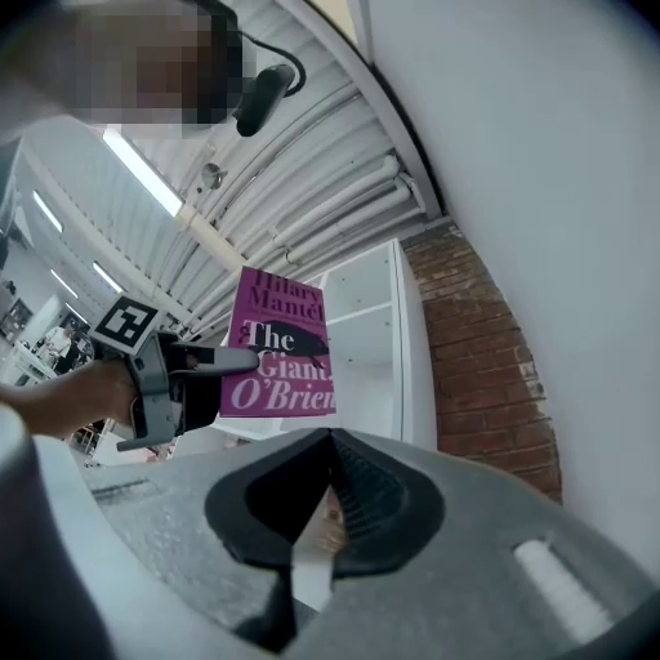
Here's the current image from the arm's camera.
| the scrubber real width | scrubber not visible |
